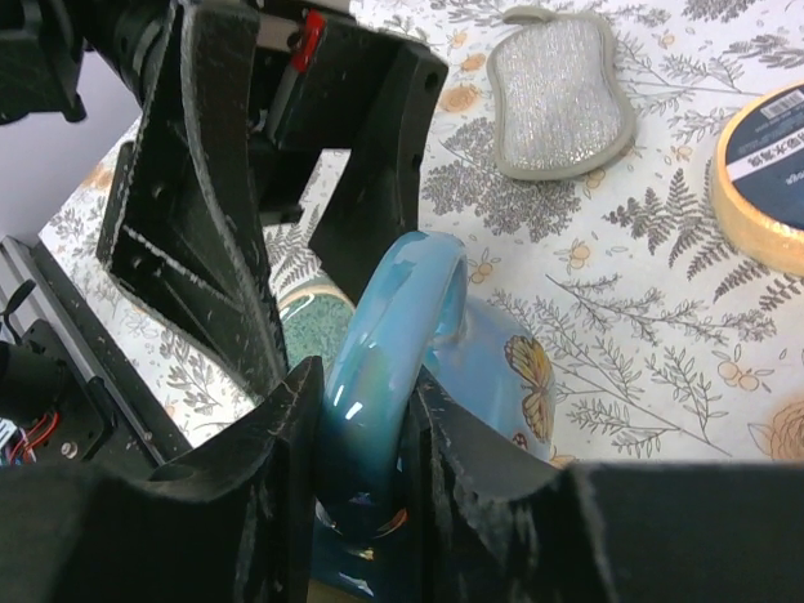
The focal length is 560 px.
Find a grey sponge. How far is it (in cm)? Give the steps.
Location: (563, 94)
Edges: (493, 97), (620, 85)
Size in pixels = √((620 - 493)² + (97 - 85)²) = 128 px
Physical size ≈ 8.7 cm
Distance = focal length × physical size / size in pixels = 560 × 8.7 / 128 = 38.1 cm
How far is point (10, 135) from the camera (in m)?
0.675
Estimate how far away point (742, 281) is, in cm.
29.8
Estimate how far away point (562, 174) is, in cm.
36.3
